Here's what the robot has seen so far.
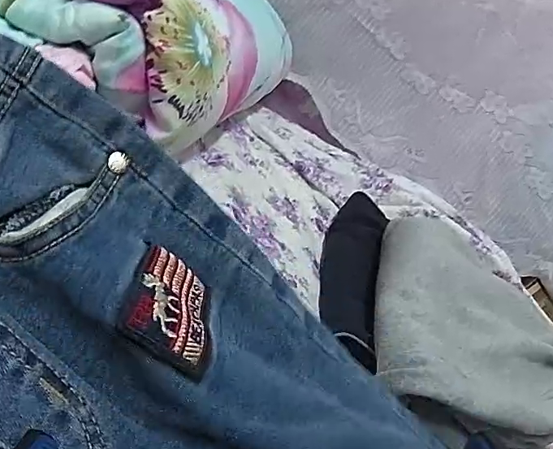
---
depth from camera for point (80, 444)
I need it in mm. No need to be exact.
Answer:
122
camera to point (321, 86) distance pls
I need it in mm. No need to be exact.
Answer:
671
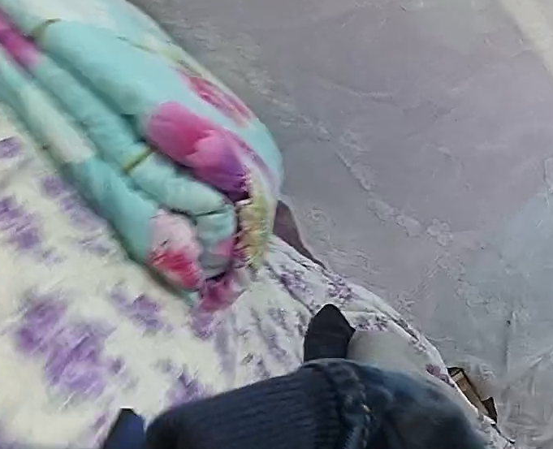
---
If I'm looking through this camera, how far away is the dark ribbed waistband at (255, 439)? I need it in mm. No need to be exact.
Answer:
99
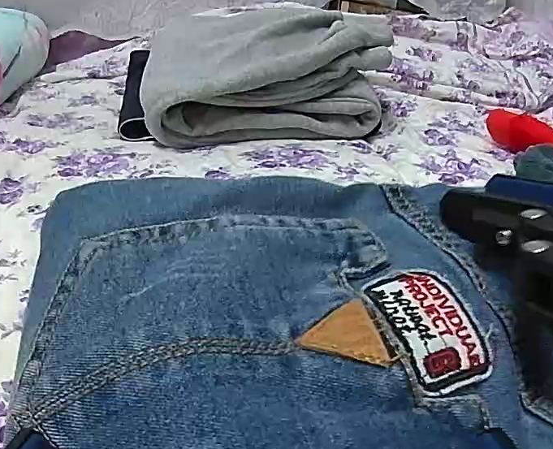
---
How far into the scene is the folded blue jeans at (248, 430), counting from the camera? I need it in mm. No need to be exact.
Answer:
99
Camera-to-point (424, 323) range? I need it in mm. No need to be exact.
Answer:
128
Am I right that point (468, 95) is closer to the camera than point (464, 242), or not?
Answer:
no
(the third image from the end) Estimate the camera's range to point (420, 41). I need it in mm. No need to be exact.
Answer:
627
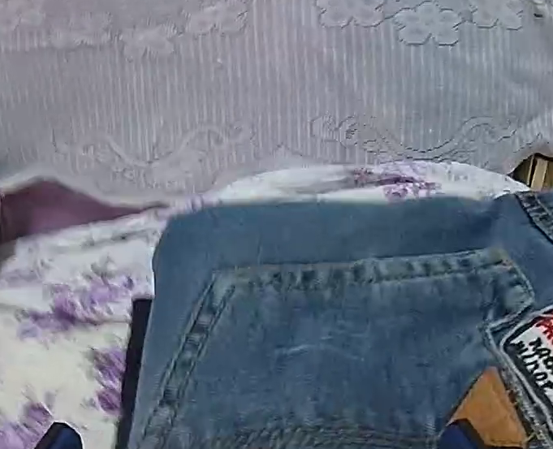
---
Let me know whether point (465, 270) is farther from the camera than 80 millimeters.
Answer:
yes
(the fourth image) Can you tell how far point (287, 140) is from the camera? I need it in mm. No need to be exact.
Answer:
412
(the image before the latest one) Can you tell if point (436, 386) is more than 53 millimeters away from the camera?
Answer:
yes
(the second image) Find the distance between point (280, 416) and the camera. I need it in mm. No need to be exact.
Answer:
102
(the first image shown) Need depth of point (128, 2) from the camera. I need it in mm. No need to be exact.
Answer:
254
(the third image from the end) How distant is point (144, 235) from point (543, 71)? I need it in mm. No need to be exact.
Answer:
784
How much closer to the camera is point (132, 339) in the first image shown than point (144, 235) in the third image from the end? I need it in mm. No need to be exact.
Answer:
219
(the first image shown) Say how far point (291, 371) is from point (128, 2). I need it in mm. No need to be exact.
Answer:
214
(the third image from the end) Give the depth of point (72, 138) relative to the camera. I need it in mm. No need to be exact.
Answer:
368
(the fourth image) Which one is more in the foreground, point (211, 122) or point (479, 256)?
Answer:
point (479, 256)
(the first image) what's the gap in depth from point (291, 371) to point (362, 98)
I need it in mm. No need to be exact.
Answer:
465
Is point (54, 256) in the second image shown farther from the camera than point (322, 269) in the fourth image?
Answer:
yes
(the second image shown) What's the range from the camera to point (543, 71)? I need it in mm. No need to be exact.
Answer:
796
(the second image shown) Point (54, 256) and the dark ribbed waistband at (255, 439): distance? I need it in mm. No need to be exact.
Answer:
224
